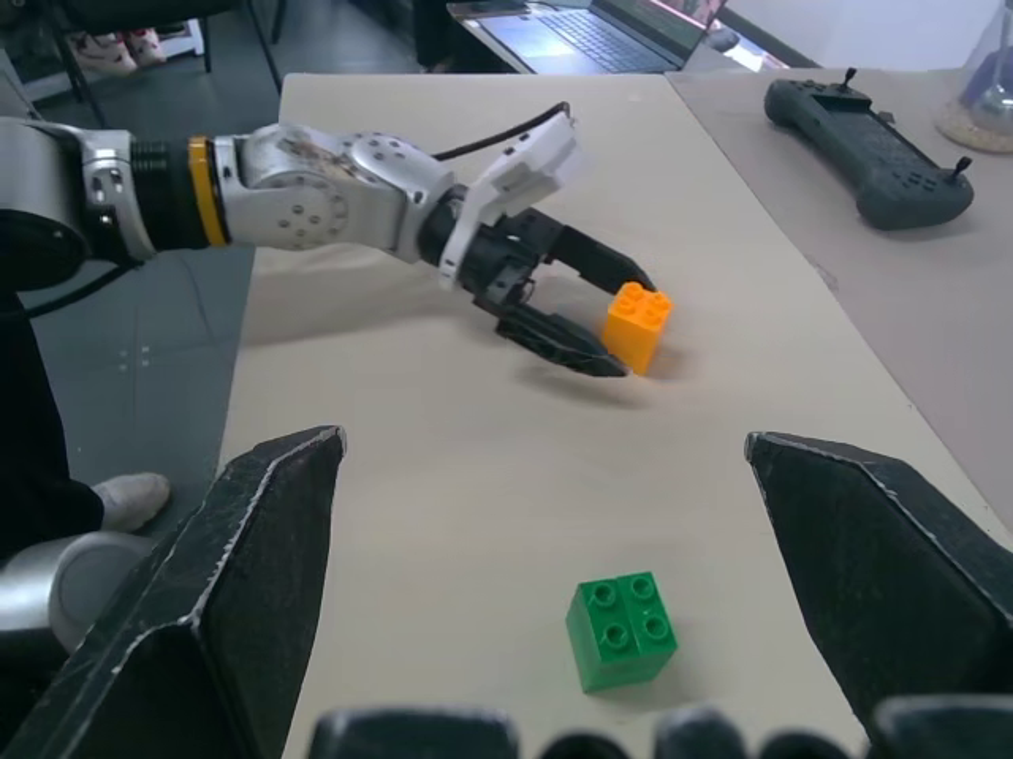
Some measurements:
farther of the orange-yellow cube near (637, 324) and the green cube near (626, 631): The orange-yellow cube
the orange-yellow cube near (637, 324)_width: 32 mm
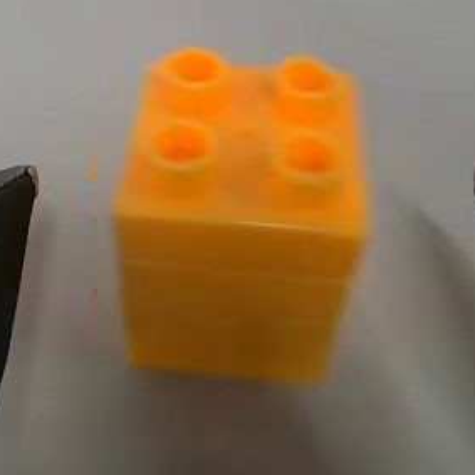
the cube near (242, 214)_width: 31 mm
